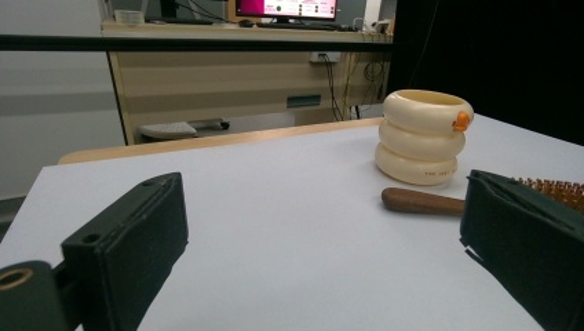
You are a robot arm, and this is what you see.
> Can the hand, opened 20 centimeters, get around the cup?
Yes
> From this vantage point, how far off is the brush handle?
29.9 centimeters from the camera.
